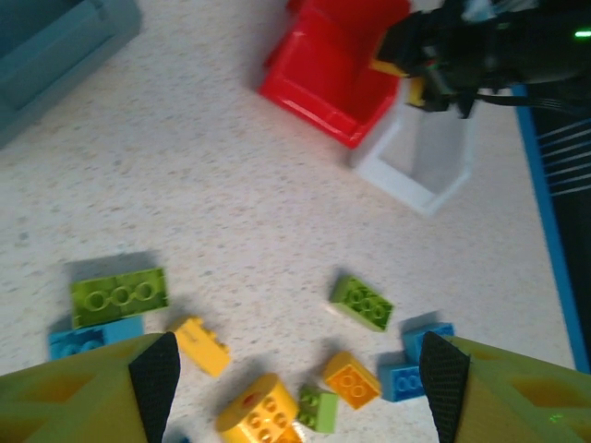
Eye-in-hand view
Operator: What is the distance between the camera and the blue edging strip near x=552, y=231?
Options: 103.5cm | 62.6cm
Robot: 62.6cm
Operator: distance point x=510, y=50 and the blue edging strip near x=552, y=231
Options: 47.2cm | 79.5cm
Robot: 47.2cm
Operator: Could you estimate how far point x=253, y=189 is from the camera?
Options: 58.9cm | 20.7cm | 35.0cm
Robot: 35.0cm
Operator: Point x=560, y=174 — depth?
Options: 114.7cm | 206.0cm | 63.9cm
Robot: 63.9cm
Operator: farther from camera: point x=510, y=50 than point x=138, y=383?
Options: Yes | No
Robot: Yes
